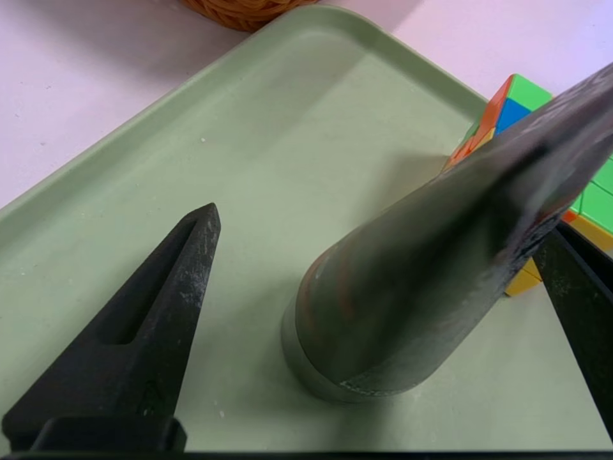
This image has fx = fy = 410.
> From where this photo was taken, how far away is the surface at x=310, y=239?
16.7 centimetres
> From where this photo was taken, how far away is the surface at x=145, y=367?
7.6 centimetres
> From where this photo was taken, how far away is the surface at x=257, y=91?
19.9 centimetres
> From where this photo was taken, how far away is the surface at x=520, y=234?
6.4 centimetres
> From where this photo was taken, how far away is the surface at x=246, y=223?
16.4 centimetres
> From where this photo was taken, how far away is the surface at x=31, y=96?
17.3 centimetres
> Could you estimate how far the surface at x=255, y=211 is from the camera?
16.8 centimetres
> Estimate the distance that separates the surface at x=255, y=211 and the surface at x=31, y=96.
10.1 centimetres
